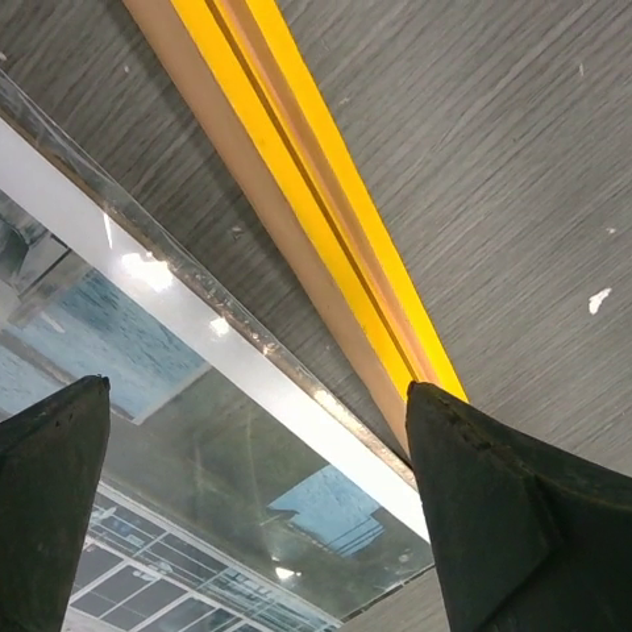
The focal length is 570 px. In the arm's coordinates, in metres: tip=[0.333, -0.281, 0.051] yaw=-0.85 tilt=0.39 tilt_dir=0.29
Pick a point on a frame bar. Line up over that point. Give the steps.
Frame bar: at (300, 173)
Where the gripper would land: (240, 329)
Error right in the picture ≈ 0.017 m
Error up in the picture ≈ 0.048 m
Picture right, in the arm's axes = (cos(yaw), sin(yaw)) = (cos(-0.85), sin(-0.85)) = (0.660, -0.751)
Picture up, in the arm's axes = (-sin(yaw), cos(yaw)) = (0.751, 0.660)
Move = error right × picture right + error up × picture up = 0.017 × (0.660, -0.751) + 0.048 × (0.751, 0.660) = (0.047, 0.019) m
Goal = tip + move = (0.333, -0.281) + (0.047, 0.019) = (0.380, -0.262) m
Distance to move = √(0.047² + 0.019²) = 0.051 m
Lined up before moving (within 0.02 m)? 0.051 ≥ 0.02, so no
